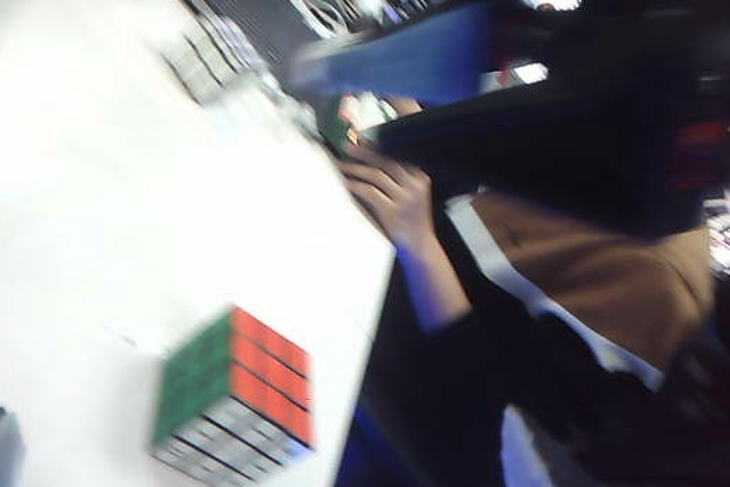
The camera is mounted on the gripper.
[INFO] the cube L/R of the gripper: Left.
[INFO] the cube forward separation from the gripper tips along the tool axis: 13 cm.
